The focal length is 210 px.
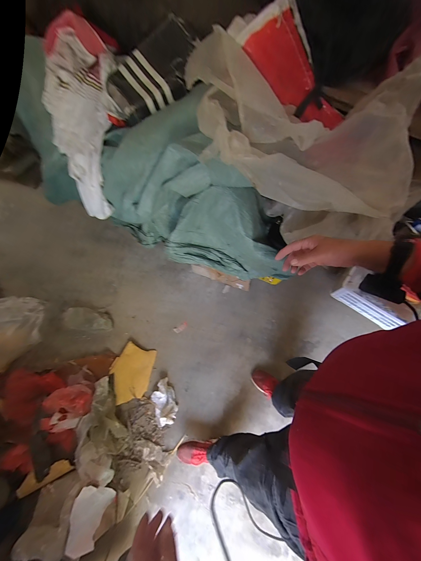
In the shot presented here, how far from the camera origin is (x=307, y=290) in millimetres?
1345

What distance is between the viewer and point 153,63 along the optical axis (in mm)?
763

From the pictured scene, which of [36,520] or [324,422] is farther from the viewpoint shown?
[36,520]

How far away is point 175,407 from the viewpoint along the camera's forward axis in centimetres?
108.5

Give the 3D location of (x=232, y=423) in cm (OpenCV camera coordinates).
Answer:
(11.1, 73.0, 108.0)

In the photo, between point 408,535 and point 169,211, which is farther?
point 169,211

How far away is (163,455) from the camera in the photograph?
101.9 cm

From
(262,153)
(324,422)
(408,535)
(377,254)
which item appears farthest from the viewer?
(262,153)

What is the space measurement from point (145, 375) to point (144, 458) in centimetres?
36.2

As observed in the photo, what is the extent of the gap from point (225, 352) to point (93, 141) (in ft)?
3.775

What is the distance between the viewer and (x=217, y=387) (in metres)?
1.153

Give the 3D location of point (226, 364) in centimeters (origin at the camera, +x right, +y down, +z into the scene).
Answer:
(9.2, 47.4, 119.3)

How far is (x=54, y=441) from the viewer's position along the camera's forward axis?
38.84 inches

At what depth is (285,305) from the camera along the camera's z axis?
52.80 inches

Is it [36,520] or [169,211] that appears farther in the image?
[36,520]

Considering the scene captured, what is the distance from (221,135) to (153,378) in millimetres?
1135

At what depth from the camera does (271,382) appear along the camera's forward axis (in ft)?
3.645

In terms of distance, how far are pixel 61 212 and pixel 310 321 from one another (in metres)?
1.891

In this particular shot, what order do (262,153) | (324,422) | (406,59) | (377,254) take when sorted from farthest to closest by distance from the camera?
(406,59)
(262,153)
(377,254)
(324,422)

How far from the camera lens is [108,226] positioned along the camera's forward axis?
5.098 ft

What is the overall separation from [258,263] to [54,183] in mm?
1085

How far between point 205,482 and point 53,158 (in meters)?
1.617

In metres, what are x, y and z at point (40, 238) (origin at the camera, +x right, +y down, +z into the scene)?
(-1.183, -0.295, 1.480)
